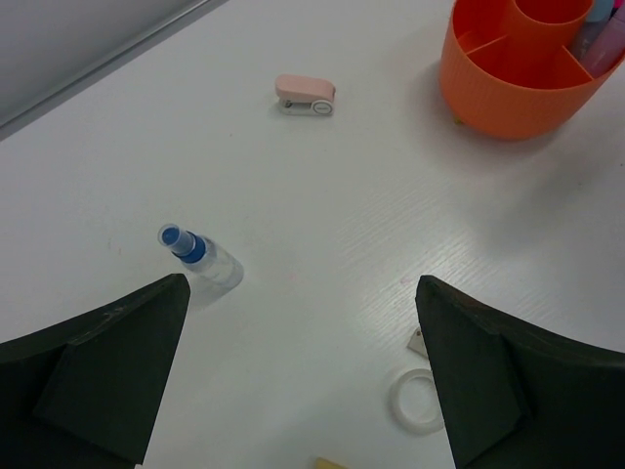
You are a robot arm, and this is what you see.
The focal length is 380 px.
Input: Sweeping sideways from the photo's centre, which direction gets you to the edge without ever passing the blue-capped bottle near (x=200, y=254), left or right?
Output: right
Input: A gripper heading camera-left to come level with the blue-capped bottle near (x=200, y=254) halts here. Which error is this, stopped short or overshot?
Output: stopped short
